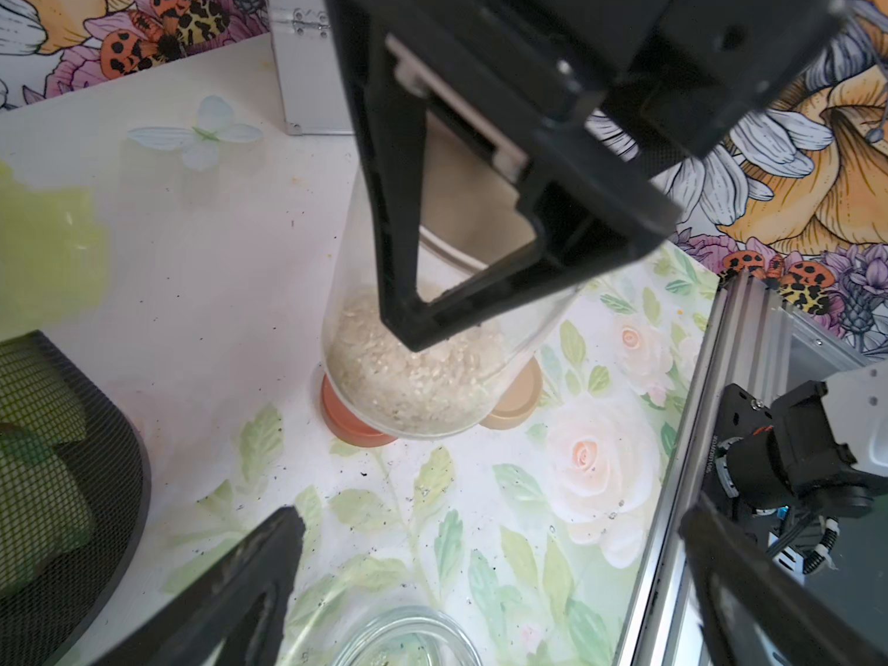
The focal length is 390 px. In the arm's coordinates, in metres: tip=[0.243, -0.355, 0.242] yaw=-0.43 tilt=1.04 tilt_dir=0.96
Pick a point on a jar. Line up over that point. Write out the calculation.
Jar: pixel (426, 393)
Where the gripper would land: (402, 554)
Gap right in the image ≈ -0.013 m (as if seen from straight overhead; perspective puts the point's pixel right of the landing spot)
Gap up in the image ≈ 0.050 m
Image right, in the arm's axes = (cos(yaw), sin(yaw)) = (cos(-0.43), sin(-0.43)) = (0.909, -0.417)
Image up, in the arm's axes = (-sin(yaw), cos(yaw)) = (0.417, 0.909)
Move = gap right · image right + gap up · image up = -0.013 · (0.909, -0.417) + 0.050 · (0.417, 0.909) = (0.009, 0.051) m
Goal = tip + move = (0.243, -0.355) + (0.009, 0.051) = (0.252, -0.304) m
Distance to move = √(0.009² + 0.051²) = 0.052 m
Lined up already (within 0.02 m)? 0.052 ≥ 0.02, so no
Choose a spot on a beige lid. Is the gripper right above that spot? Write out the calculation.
Beige lid: pixel (516, 405)
Where the gripper would land: (402, 554)
Gap right in the image ≈ 0.087 m
Gap up in the image ≈ 0.109 m
Image right, in the arm's axes = (cos(yaw), sin(yaw)) = (cos(-0.43), sin(-0.43)) = (0.909, -0.417)
Image up, in the arm's axes = (-sin(yaw), cos(yaw)) = (0.417, 0.909)
Move = gap right · image right + gap up · image up = 0.087 · (0.909, -0.417) + 0.109 · (0.417, 0.909) = (0.125, 0.063) m
Goal = tip + move = (0.243, -0.355) + (0.125, 0.063) = (0.368, -0.292) m
Distance to move = √(0.125² + 0.063²) = 0.140 m
Lined up (within 0.02 m)? 0.140 ≥ 0.02, so no
